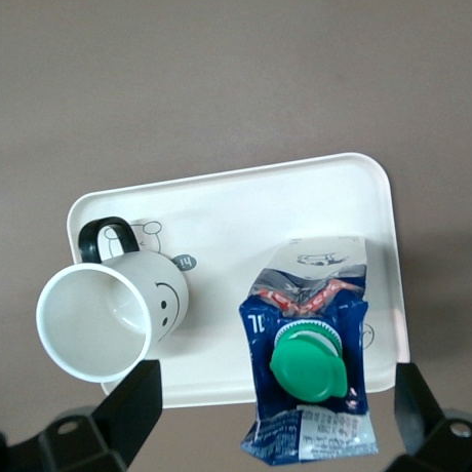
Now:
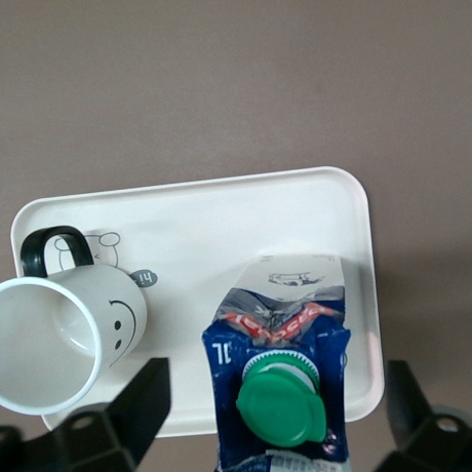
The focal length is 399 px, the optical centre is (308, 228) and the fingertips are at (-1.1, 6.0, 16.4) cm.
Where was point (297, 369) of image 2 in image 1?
[321, 336]
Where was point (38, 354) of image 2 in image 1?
[96, 331]
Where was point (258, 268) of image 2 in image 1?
[287, 250]
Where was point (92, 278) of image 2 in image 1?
[139, 263]
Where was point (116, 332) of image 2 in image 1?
[163, 311]
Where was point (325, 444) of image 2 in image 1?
[348, 400]
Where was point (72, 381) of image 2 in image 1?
[126, 354]
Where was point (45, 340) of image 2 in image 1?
[101, 318]
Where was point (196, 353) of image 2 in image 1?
[234, 330]
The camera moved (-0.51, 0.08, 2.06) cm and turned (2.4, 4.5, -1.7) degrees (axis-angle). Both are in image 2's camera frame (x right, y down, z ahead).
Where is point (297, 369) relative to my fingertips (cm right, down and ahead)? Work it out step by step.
Same point in image 1: (321, 336)
Lens distortion: small
Corrected for the turn = (321, 336) rotated by (-2.4, -4.5, 1.7) degrees = (286, 354)
Shift in y = 354 − 369 = -15 px
Pixels from centre = 354 − 228 = 126 px
Depth = (focal length × move down − pixels from centre × move ahead) / shift = (399 × 0.08 − 126 × 2.06) / (-15) = (31.92 − 259.56) / (-15) = -227.64 / (-15) = 15.2 cm
Right of the camera = (x − centre x) × depth / focal length = (297 − 308) × 15.2 / 399 = -0.4 cm
Down from the camera = (y − centre y) × depth / focal length = (369 − 228) × 15.2 / 399 = 5.4 cm
Offset = (right, down, depth) − fingertips = (-0.4, 5.4, 15.2) − (-1.1, 6.0, 16.4) = (0.7, -0.6, -1.2) cm
Between the fingers? yes
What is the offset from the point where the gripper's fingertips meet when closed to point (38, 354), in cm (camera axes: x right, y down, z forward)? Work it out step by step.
Same point in image 1: (96, 331)
Lens distortion: small, but the point shifts too little to triangulate reliably
Depth by eye ≈ 30.4 cm
Right of the camera ≈ -20.9 cm
Down from the camera ≈ 9.8 cm
Offset = (right, down, depth) − fingertips = (-20.9, 9.8, 30.4) − (-1.1, 6.0, 16.4) = (-19.8, 3.8, 14.0) cm
Between the fingers? no
